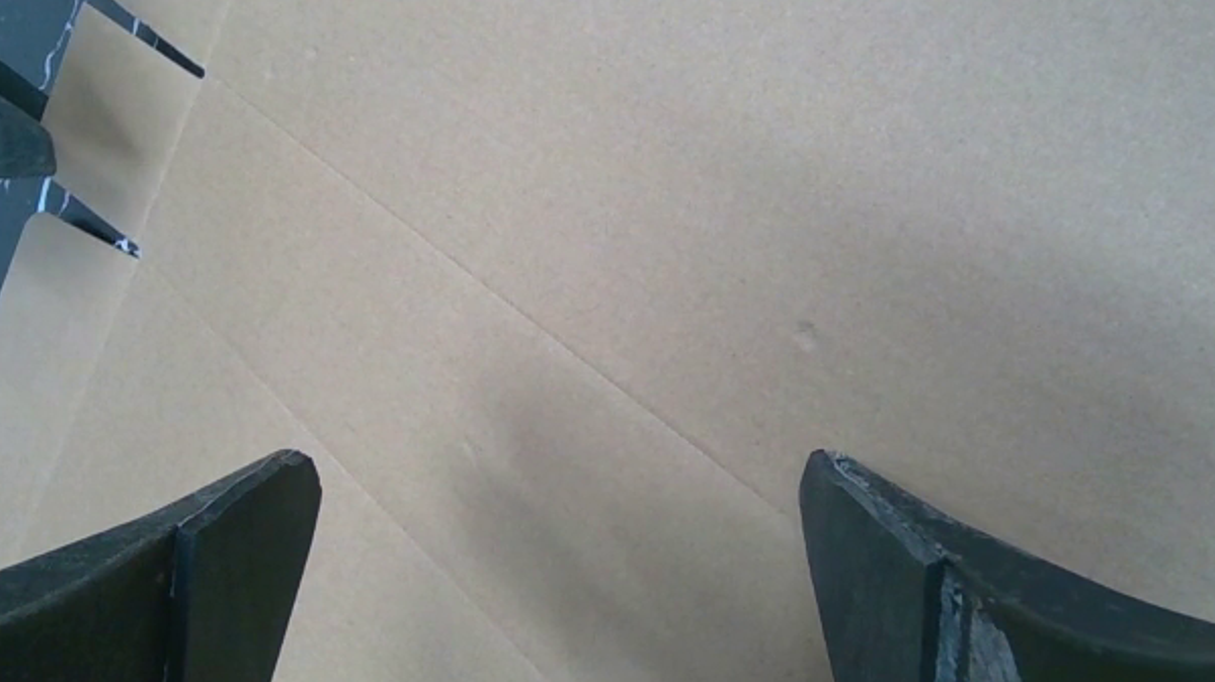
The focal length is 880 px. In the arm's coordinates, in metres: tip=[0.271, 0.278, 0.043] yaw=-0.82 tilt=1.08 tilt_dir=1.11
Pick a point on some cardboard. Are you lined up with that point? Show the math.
Cardboard: at (695, 175)
Where the gripper would land if lowered vertically: (637, 467)
Offset right in the picture ≈ 0.015 m
Offset up in the picture ≈ 0.056 m
Picture right, in the arm's axes = (cos(yaw), sin(yaw)) = (cos(-0.82), sin(-0.82)) = (0.682, -0.731)
Picture up, in the arm's axes = (-sin(yaw), cos(yaw)) = (0.731, 0.682)
Move = offset right × picture right + offset up × picture up = 0.015 × (0.682, -0.731) + 0.056 × (0.731, 0.682) = (0.051, 0.027) m
New position = tip + move = (0.271, 0.278) + (0.051, 0.027) = (0.322, 0.305) m
Distance to move = √(0.051² + 0.027²) = 0.058 m
Lined up (within 0.02 m)? 0.058 ≥ 0.02, so no
